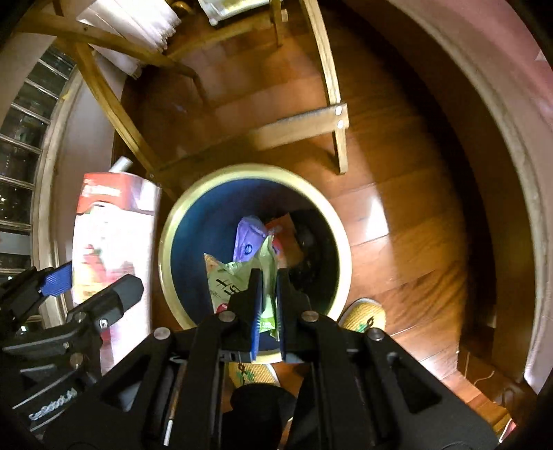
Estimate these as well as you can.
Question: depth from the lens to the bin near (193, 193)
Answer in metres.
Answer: 0.26 m.

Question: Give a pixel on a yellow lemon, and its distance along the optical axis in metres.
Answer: No yellow lemon in this image.

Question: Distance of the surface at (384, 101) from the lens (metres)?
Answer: 0.45 m.

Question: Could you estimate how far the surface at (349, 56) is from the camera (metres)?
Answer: 0.48 m.

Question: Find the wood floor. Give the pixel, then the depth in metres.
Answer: (397, 207), 0.42 m

